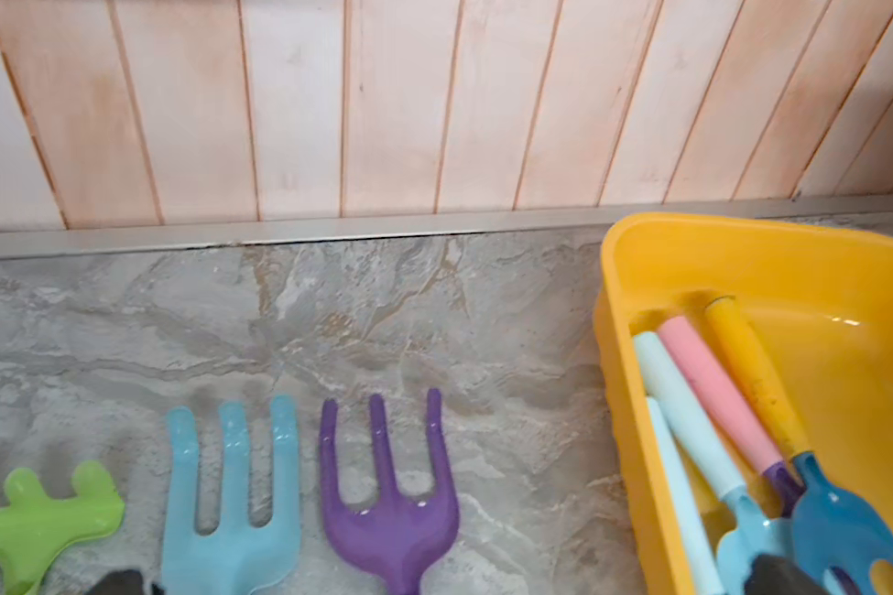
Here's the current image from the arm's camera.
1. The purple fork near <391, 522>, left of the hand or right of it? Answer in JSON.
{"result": "left"}
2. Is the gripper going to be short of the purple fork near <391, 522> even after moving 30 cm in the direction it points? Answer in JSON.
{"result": false}
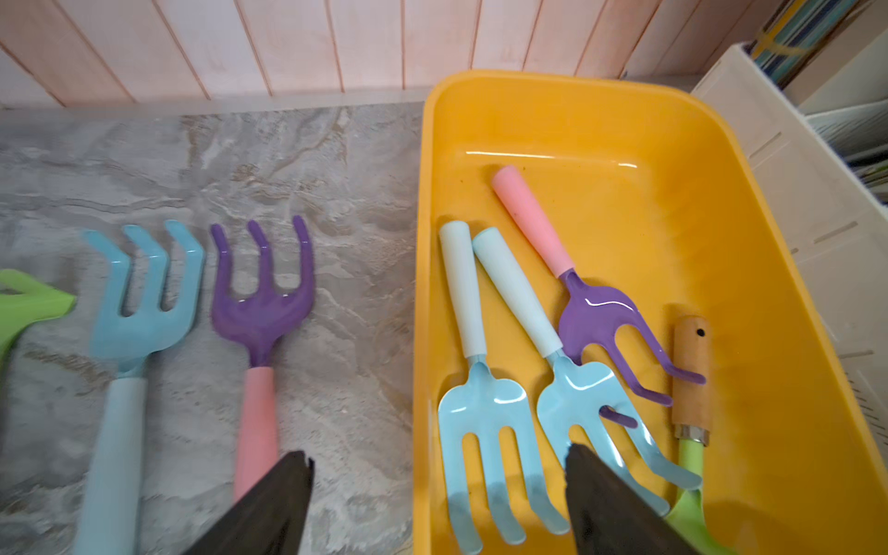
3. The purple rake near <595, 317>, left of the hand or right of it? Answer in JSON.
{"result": "right"}
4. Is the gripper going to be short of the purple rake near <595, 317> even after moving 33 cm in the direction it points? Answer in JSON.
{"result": false}
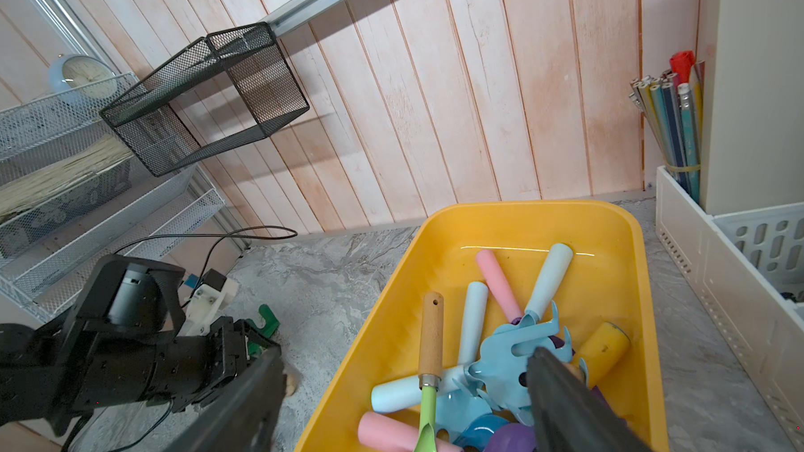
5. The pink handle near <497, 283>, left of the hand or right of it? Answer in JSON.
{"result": "right"}
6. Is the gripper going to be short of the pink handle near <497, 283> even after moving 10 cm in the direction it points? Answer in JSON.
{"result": true}
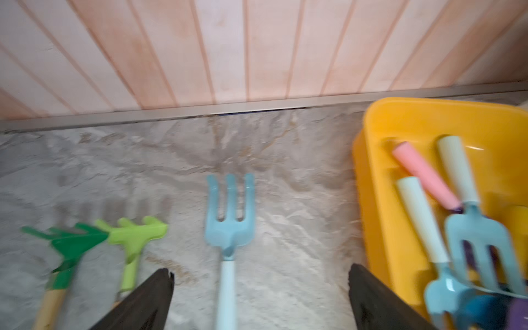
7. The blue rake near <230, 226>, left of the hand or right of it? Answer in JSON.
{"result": "left"}
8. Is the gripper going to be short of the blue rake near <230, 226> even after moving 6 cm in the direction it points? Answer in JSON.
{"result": true}
